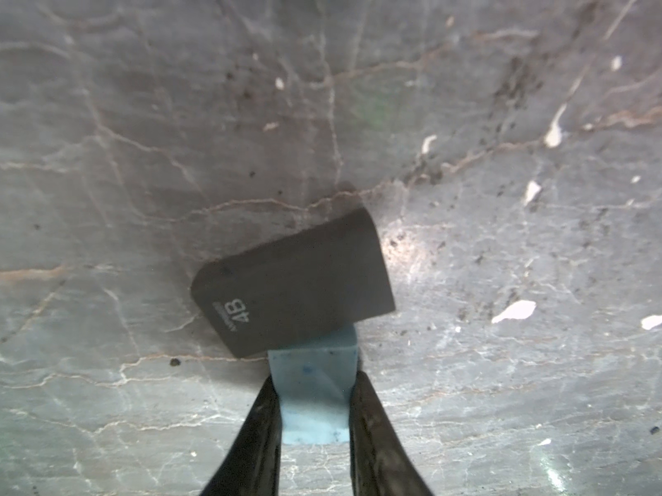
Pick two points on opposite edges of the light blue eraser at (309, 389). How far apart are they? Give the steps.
Physical size ≈ 2.3 cm
Edge pixels: (278, 395), (355, 382)
Size in the image = sqrt((355 - 278)^2 + (395 - 382)^2) = 78 px
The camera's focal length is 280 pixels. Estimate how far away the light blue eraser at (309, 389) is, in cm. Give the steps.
Distance = focal length * physical size / size in the image = 280 * 2.3 / 78 = 8.3 cm
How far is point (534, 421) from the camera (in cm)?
11.6
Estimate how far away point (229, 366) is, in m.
0.088
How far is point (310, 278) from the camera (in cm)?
6.3
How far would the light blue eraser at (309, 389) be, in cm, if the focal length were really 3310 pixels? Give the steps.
Distance = focal length * physical size / size in the image = 3310 * 2.3 / 78 = 97.6 cm
